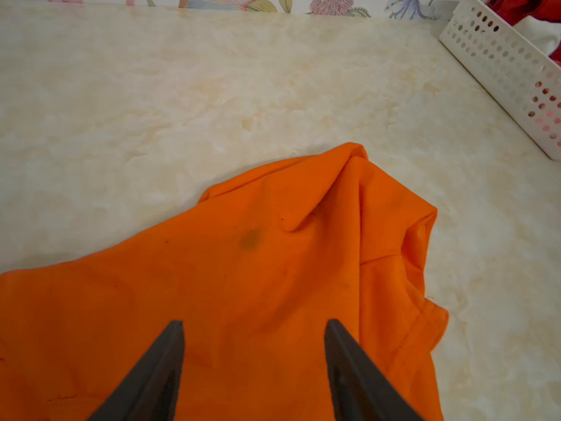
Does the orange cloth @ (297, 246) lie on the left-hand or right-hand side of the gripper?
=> Easy: right.
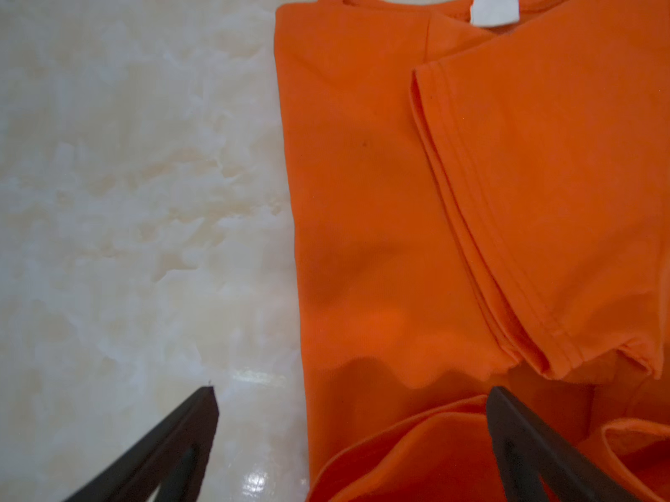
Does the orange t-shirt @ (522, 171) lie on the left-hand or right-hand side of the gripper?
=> Easy: right.
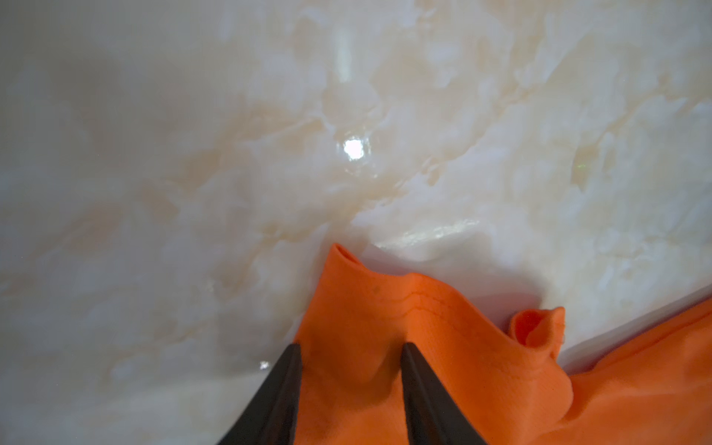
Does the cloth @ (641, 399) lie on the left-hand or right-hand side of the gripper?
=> Easy: right.
